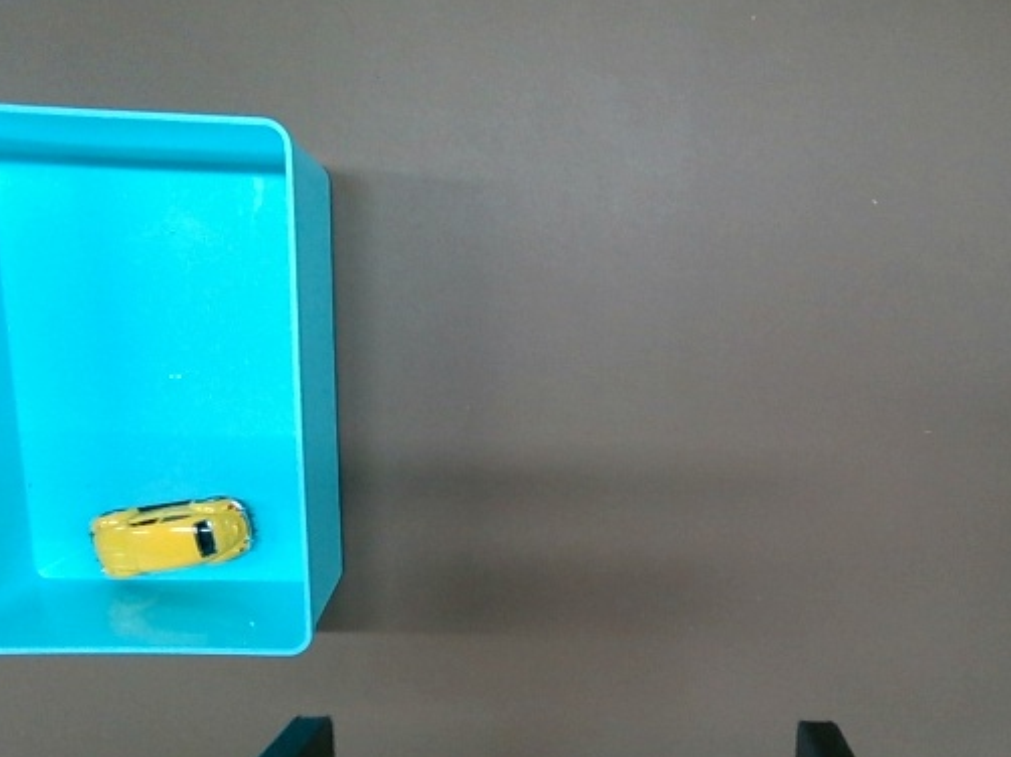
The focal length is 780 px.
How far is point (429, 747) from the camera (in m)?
0.62
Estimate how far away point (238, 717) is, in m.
0.60
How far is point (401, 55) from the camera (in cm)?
51.8
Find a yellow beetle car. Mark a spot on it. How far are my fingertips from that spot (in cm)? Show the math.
Where the fingertips would meet: at (569, 734), depth ≈ 16.4 cm
Yellow beetle car: at (166, 536), depth ≈ 53.9 cm
Ahead = object depth − fingertip depth = 53.9 − 16.4 = 37.5 cm
Right of the fingertips ≈ -30.4 cm
Down from the fingertips ≈ 0.5 cm
Straight-line distance = √(ahead² + right² + down²) = √(37.5² + (-30.4)² + 0.5²) = 48.3 cm
